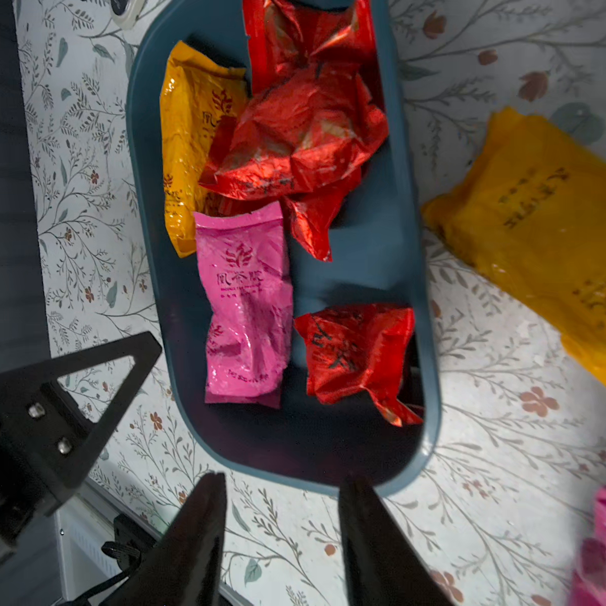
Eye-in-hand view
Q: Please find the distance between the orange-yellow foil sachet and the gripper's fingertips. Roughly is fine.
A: Around 13 cm, I'd say.
